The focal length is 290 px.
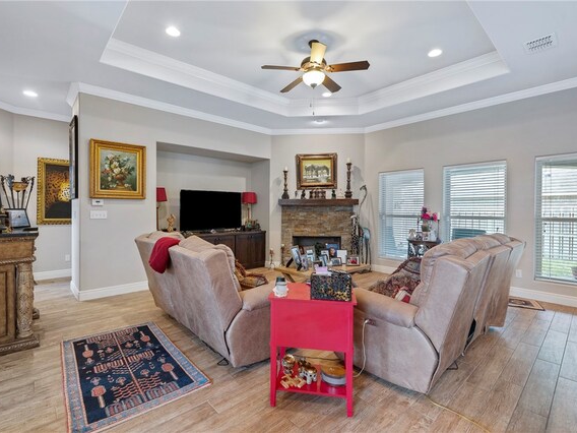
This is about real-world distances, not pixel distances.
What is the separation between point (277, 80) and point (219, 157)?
2.21 metres

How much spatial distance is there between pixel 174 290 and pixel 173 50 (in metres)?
2.96

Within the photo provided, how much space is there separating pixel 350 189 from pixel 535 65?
3.34 metres

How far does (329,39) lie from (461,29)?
4.76ft

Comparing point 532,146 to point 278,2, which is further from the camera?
point 532,146

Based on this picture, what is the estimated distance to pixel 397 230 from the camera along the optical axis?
5.84 meters

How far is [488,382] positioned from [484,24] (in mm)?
3204

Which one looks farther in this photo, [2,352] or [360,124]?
[360,124]

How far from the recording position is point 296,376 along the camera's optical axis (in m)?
2.03

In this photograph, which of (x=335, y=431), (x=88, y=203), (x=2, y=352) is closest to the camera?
(x=335, y=431)

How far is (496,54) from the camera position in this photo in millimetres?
3790

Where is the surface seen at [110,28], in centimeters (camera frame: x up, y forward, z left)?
(189, 284, 179)

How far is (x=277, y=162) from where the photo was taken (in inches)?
248

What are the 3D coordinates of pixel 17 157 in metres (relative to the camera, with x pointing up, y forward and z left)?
(1.02, 4.81, 4.66)

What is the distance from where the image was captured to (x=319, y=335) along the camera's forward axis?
73.8 inches

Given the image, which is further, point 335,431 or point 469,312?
point 469,312

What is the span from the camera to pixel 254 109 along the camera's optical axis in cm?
501

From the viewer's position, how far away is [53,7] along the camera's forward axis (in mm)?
2516

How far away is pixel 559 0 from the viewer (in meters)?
2.54

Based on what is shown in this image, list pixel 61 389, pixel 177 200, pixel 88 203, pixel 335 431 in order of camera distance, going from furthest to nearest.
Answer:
pixel 177 200
pixel 88 203
pixel 61 389
pixel 335 431

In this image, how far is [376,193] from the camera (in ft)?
19.9

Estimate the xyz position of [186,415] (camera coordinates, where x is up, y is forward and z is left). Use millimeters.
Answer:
(-1267, 1821, 653)

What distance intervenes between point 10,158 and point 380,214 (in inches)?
267
